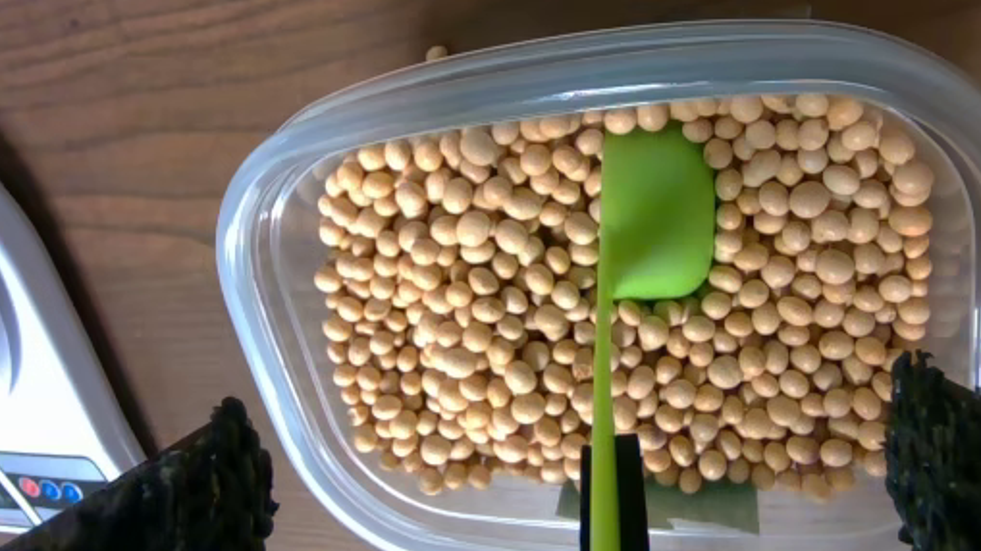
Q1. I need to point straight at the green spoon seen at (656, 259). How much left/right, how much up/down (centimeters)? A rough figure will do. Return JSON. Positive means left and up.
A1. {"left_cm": -2, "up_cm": 1}

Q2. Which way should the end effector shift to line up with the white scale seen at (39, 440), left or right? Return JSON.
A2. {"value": "left"}

